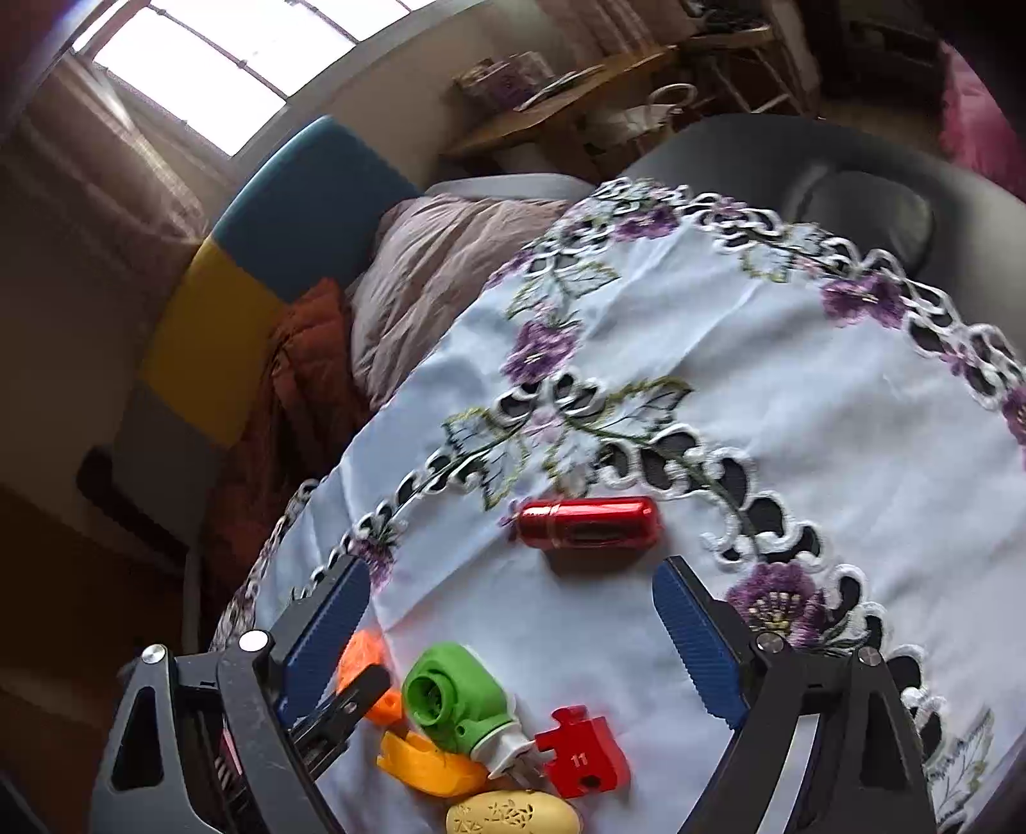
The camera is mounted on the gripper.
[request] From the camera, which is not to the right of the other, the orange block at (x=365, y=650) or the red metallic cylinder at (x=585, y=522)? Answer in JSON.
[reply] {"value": "the orange block"}
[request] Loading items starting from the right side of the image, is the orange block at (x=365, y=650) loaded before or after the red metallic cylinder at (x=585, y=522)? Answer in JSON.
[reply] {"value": "after"}
